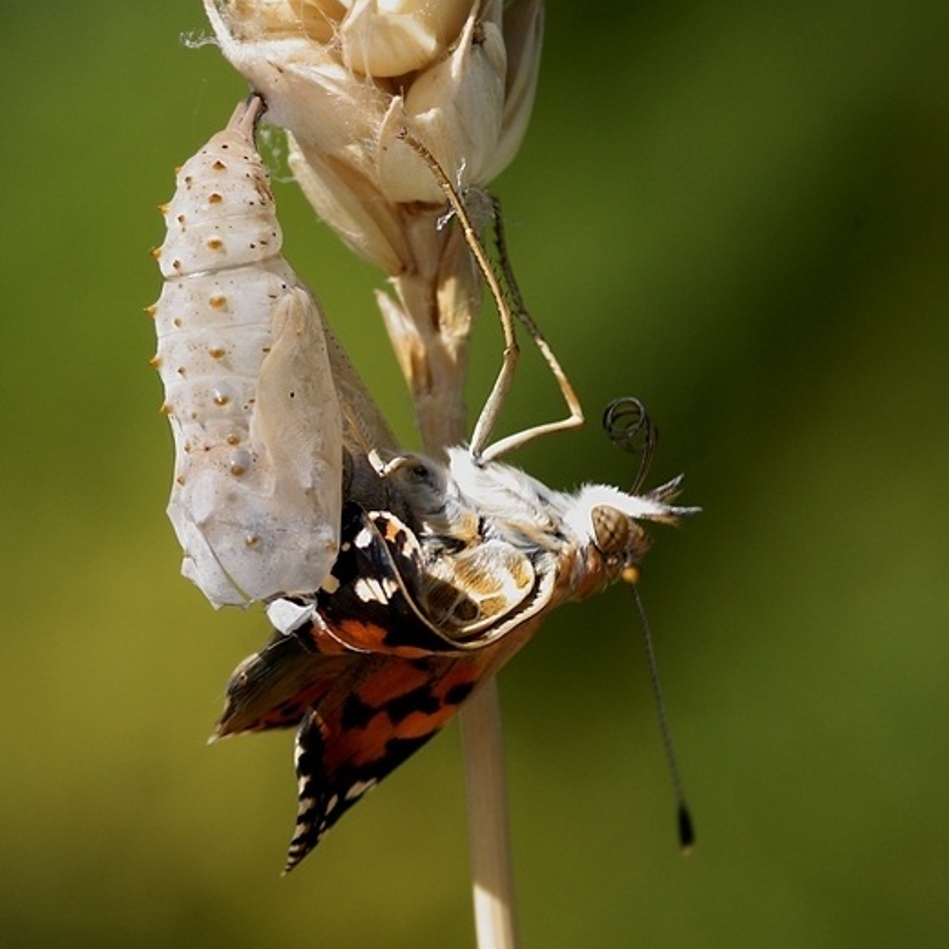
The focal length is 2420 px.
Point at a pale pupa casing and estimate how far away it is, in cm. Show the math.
Location: (245, 384)
Edge pixels: (234, 114), (267, 599)
Apparent size = √((267 − 234)² + (599 − 114)²) = 486 px
Actual size ≈ 2.2 cm
Depth = focal length × actual size / apparent size = 2420 × 2.2 / 486 = 11.0 cm
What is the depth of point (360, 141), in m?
0.108
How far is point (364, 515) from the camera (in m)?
0.112
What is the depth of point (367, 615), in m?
0.106
